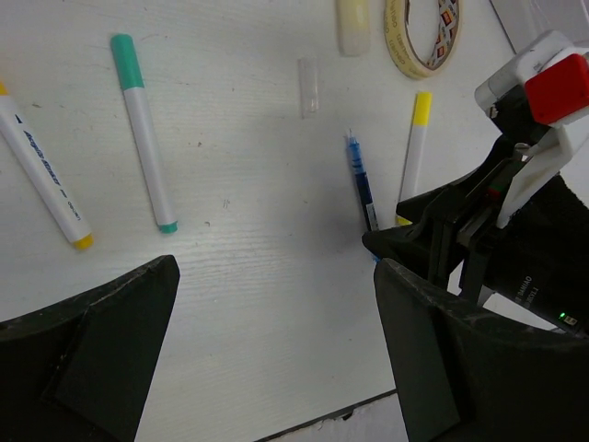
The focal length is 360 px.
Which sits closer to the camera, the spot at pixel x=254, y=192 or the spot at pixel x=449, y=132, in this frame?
The spot at pixel x=254, y=192 sits closer.
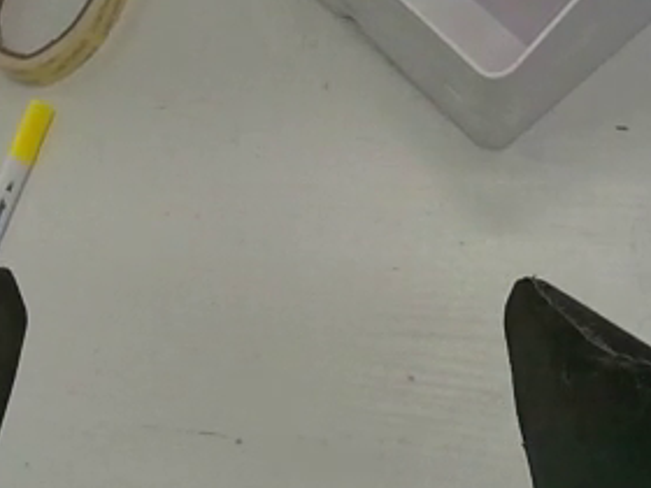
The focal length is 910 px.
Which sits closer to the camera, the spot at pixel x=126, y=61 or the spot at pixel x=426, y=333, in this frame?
The spot at pixel x=426, y=333 sits closer.
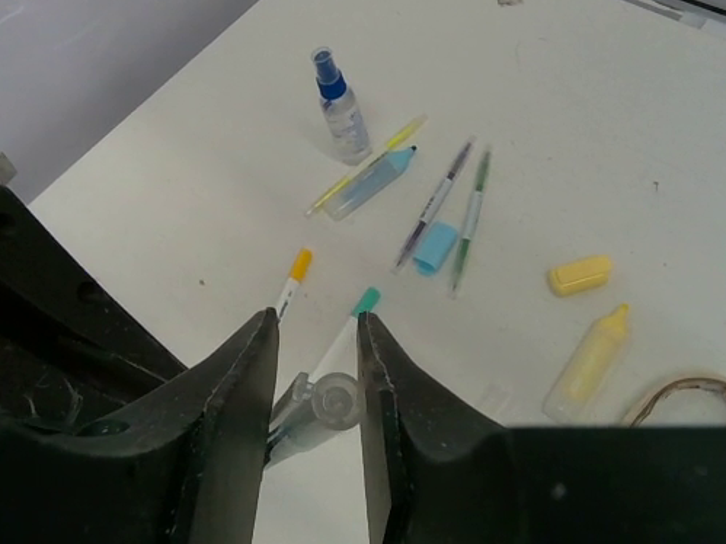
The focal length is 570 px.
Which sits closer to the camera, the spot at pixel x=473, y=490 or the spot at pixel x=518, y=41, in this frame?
The spot at pixel x=473, y=490 sits closer.
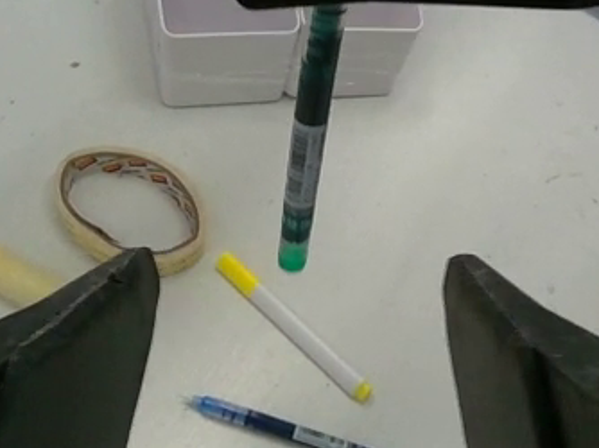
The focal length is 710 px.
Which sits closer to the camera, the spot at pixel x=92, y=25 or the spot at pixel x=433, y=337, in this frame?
The spot at pixel x=433, y=337 sits closer.
